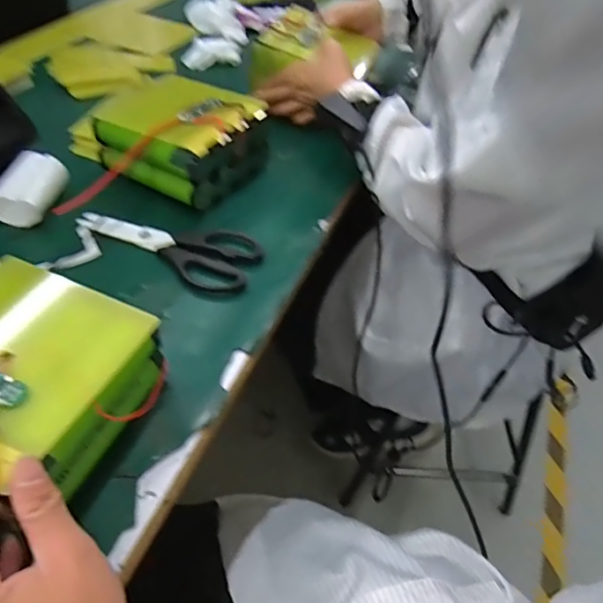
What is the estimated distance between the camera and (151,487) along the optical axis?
0.361 m

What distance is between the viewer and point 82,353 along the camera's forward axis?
0.353 m

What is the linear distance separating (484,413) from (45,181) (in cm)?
92.5

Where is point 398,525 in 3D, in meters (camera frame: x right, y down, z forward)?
(0.215, 0.495, 1.154)

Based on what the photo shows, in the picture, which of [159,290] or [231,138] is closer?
[159,290]

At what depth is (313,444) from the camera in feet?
3.537

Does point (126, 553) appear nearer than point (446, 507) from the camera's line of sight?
Yes

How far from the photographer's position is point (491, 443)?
1104mm

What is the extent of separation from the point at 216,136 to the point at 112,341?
271 millimetres

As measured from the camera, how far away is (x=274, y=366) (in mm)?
994

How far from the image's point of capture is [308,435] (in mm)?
1067

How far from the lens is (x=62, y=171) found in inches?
21.64

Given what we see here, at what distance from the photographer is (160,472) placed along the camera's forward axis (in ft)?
1.207

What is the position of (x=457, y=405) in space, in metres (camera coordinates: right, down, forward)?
(0.234, 0.156, 0.784)

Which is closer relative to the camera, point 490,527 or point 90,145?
point 90,145

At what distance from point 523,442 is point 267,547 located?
69.0 centimetres

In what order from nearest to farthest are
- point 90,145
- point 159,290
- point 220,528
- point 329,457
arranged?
point 159,290 < point 220,528 < point 90,145 < point 329,457

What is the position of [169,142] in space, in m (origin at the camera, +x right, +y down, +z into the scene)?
(-0.133, -0.161, 0.529)

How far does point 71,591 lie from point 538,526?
3.605ft

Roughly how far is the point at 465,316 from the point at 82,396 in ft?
1.690

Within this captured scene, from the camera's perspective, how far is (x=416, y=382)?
2.606ft

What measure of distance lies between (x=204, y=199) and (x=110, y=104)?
0.535ft

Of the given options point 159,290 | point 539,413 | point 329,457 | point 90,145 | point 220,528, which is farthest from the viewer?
point 329,457
